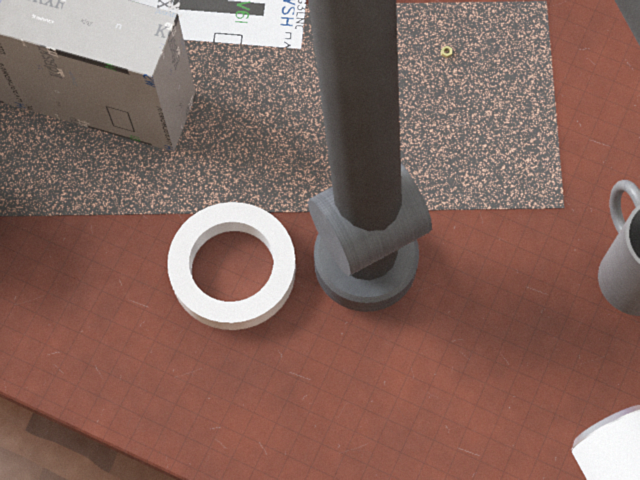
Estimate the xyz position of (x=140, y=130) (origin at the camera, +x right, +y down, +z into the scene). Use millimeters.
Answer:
(-165, -101, 1151)

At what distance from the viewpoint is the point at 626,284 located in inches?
42.02

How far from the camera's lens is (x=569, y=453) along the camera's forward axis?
107.7 centimetres

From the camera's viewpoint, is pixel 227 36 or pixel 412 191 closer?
pixel 412 191

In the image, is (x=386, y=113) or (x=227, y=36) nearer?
(x=386, y=113)

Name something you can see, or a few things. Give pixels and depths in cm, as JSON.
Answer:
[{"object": "mug", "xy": [621, 255], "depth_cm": 104.6}]

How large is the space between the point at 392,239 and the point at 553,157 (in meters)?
0.247

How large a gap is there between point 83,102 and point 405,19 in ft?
1.064

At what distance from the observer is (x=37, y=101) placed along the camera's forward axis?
3.816ft

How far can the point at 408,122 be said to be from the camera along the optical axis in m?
1.185

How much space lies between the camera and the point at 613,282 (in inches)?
42.87

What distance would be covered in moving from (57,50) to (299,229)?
0.271 m

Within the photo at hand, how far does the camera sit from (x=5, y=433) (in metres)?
1.808

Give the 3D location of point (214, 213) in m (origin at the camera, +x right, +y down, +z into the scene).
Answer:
(-0.095, -0.024, 1.129)

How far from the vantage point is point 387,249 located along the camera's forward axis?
100.8cm

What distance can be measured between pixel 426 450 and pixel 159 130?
1.222 feet

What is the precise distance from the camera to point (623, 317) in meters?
1.119
